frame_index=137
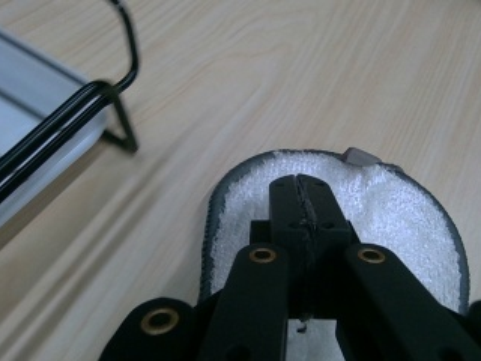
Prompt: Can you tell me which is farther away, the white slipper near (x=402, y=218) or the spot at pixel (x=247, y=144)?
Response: the spot at pixel (x=247, y=144)

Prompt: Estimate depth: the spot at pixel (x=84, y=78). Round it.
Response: 0.16 metres

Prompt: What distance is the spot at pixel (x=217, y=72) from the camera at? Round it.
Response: 0.17 metres

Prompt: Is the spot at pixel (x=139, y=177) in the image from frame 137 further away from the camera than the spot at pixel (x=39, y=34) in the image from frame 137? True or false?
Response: false

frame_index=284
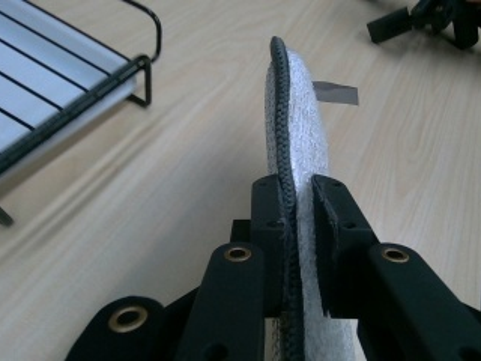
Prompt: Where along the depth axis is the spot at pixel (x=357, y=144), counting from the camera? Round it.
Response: 0.25 metres

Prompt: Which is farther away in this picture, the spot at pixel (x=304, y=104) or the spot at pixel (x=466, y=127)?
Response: the spot at pixel (x=466, y=127)

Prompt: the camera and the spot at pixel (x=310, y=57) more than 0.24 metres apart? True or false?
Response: true

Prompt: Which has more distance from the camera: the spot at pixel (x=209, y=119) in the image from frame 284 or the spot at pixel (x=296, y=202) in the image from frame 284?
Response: the spot at pixel (x=209, y=119) in the image from frame 284

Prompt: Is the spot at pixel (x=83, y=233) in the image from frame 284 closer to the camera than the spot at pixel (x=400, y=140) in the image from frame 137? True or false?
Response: false

